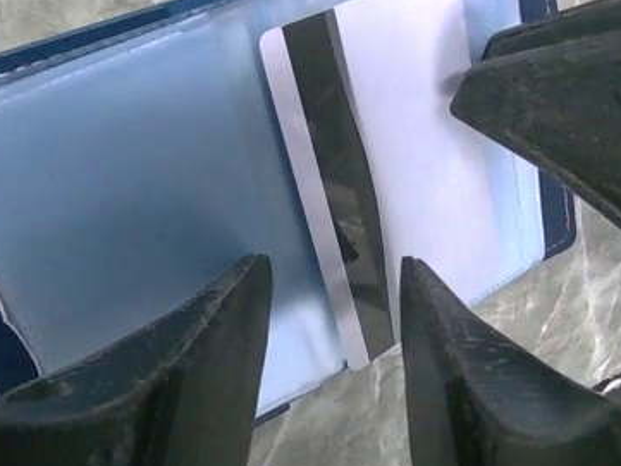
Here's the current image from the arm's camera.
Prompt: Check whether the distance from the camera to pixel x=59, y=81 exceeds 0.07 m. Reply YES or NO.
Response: YES.

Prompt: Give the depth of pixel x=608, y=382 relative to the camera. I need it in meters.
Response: About 0.257 m.

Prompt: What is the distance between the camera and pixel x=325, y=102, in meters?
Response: About 0.147 m.

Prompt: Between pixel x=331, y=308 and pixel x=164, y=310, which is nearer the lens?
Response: Pixel x=164, y=310.

